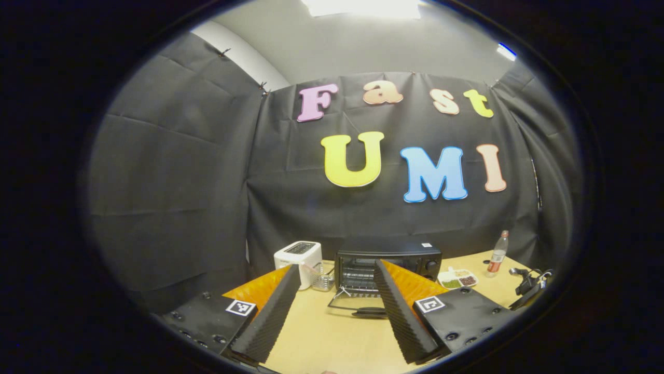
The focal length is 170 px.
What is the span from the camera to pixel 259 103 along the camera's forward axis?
45.93 inches

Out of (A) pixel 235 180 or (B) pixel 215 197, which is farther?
(A) pixel 235 180

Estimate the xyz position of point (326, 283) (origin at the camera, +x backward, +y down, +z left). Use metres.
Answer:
(-0.541, 0.407, 0.020)

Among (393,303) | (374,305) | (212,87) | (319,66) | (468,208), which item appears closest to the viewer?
(393,303)

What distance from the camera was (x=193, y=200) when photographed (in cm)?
61.7

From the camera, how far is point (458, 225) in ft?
2.113

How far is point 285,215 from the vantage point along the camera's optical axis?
0.926 meters

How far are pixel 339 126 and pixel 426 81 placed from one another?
2.632 feet

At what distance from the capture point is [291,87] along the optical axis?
1.144 meters

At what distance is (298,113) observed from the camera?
3.501 feet

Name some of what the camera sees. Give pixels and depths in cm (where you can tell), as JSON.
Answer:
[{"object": "bottle", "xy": [498, 254]}, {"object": "oven", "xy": [408, 251], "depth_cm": 44.8}, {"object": "white toaster", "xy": [298, 259], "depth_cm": 52.3}]

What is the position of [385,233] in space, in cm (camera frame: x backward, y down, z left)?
(-76.7, 24.5, -26.8)

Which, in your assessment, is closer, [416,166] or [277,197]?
[416,166]

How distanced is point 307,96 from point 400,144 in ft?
2.704

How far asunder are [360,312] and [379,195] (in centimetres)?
59.9

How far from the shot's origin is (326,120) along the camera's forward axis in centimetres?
97.9

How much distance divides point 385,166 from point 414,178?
163 millimetres

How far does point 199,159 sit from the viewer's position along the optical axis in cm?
68.0
